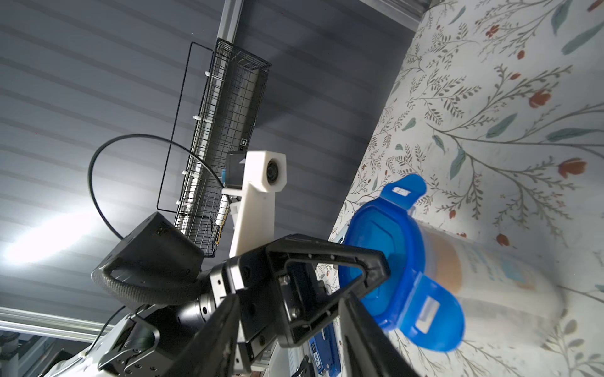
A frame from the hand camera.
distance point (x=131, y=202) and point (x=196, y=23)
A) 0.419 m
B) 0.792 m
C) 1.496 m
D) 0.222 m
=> A
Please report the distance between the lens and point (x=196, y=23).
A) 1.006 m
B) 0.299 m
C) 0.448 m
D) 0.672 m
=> C
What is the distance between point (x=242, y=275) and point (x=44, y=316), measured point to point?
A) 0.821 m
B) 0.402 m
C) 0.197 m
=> A
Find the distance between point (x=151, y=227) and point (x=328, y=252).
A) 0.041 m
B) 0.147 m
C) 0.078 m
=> B
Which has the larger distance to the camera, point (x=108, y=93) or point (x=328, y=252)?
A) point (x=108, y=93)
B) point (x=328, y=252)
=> A
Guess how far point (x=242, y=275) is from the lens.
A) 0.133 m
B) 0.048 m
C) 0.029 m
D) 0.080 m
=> A
